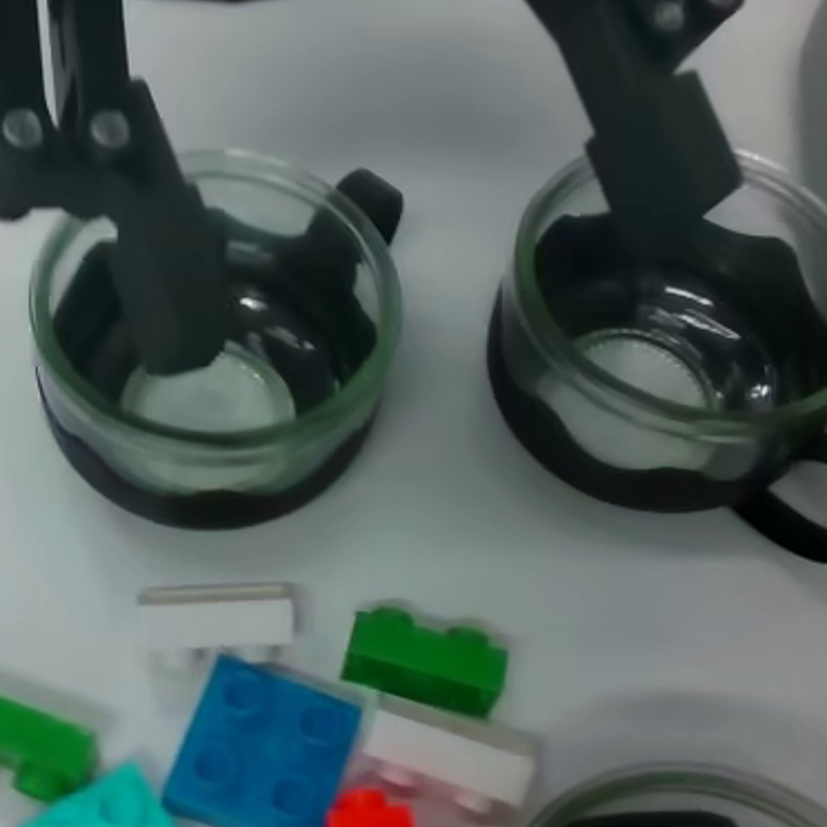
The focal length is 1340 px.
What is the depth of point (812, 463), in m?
0.306
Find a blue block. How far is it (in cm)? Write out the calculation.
Position in the image: (261, 761)
Edges: (190, 729), (337, 787)
Size in the image = sqrt((337 - 190)^2 + (787 - 729)^2) = 158 px
Actual size ≈ 3.0 cm
Distance = focal length * actual size / size in the image = 1340 * 3.0 / 158 = 25.4 cm
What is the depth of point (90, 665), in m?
0.277
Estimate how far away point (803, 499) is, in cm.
30.2
